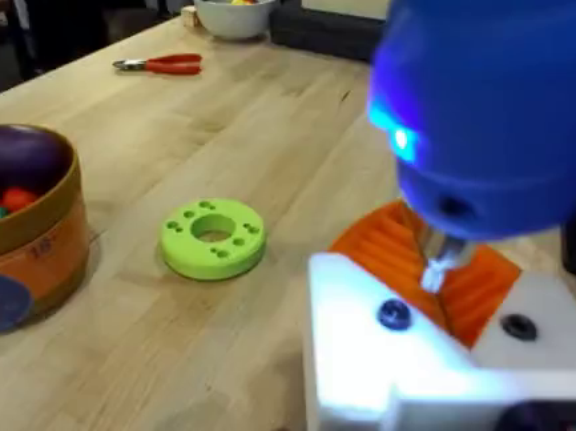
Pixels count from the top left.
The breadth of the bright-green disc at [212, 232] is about 0.09 metres.
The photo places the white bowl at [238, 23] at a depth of 0.82 metres.
